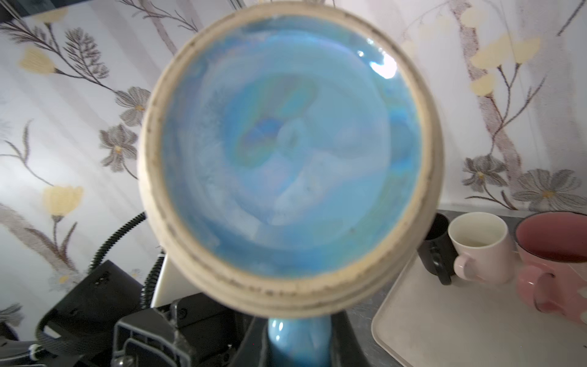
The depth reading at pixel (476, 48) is 0.386 meters.
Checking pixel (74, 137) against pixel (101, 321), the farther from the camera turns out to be pixel (74, 137).
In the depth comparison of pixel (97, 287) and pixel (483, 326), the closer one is pixel (97, 287).
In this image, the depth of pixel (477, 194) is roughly 0.530 meters.
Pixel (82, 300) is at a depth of 0.191 meters.
